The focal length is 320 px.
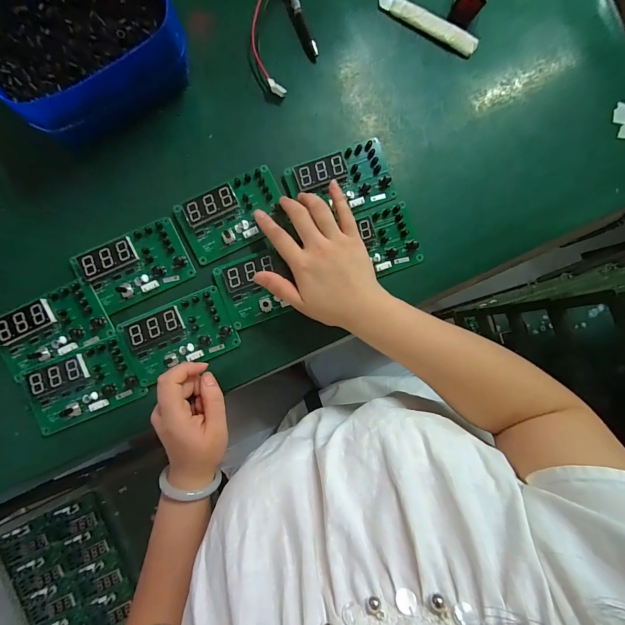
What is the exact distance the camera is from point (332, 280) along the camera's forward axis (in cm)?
31.7

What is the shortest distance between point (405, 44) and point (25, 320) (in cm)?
55.5

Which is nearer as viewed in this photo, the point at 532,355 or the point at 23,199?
the point at 23,199

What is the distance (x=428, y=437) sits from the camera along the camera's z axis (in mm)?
258

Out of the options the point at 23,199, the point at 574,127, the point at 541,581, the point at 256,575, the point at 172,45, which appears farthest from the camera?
the point at 574,127

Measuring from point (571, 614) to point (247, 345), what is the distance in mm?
311

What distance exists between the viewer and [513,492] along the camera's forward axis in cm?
21.8

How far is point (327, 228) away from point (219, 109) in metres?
0.213

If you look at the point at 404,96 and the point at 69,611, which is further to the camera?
the point at 69,611

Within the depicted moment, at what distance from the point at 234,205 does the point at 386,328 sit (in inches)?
8.65

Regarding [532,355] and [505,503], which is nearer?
[505,503]

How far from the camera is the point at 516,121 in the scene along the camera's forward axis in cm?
40.5

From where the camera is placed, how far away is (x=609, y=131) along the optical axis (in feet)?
1.371

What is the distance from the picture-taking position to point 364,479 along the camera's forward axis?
24.7 cm

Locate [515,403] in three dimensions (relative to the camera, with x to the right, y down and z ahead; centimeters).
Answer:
(19.6, 8.8, 31.6)

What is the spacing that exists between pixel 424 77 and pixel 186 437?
49.7 centimetres

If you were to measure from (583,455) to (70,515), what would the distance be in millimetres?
1028

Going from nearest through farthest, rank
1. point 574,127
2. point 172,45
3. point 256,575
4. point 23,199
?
point 256,575 < point 172,45 < point 23,199 < point 574,127

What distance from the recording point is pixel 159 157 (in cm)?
38.3

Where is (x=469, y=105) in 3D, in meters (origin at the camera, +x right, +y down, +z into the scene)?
(0.195, -0.258, 0.402)

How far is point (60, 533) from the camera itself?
760 millimetres

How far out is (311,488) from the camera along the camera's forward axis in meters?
0.256

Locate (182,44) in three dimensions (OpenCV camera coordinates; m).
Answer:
(-0.140, -0.288, 0.333)
